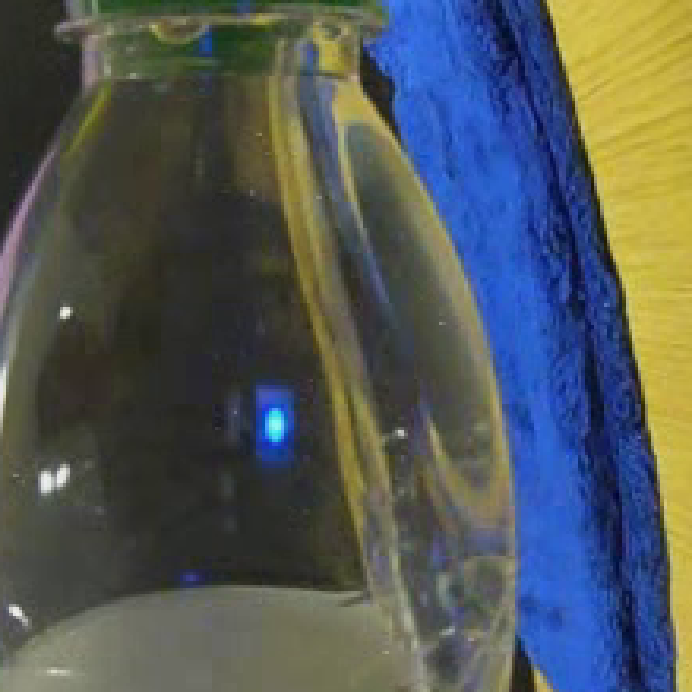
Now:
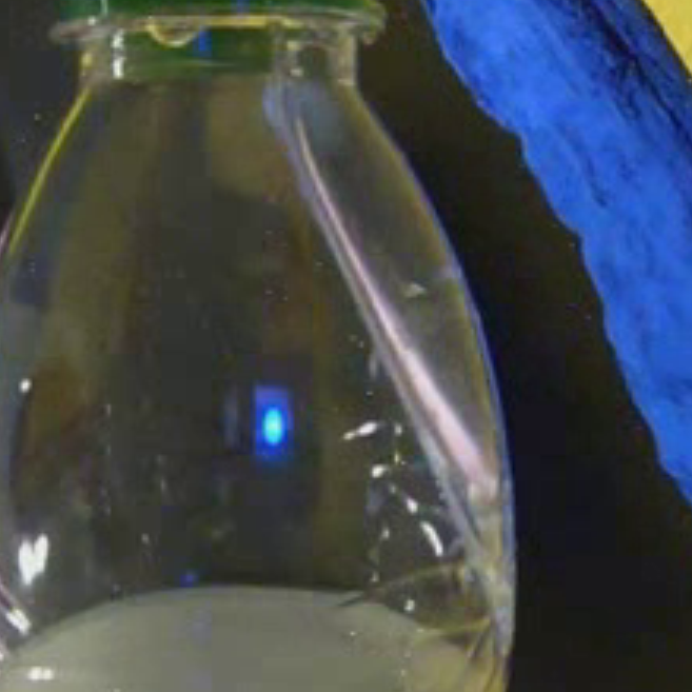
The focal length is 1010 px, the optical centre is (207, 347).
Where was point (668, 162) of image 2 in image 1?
[522, 160]
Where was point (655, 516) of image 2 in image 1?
hidden
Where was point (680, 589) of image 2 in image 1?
hidden
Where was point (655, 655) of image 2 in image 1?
hidden
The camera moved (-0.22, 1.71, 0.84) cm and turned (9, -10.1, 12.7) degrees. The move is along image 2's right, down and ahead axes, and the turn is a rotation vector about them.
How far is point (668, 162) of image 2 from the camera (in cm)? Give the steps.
In image 1: (522, 160)
Lens distortion: too large to triangulate
Depth by eye ≈ 26.5 cm
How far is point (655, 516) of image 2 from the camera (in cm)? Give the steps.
In image 1: hidden, so can't triangulate
Depth by eye ≈ 39.6 cm
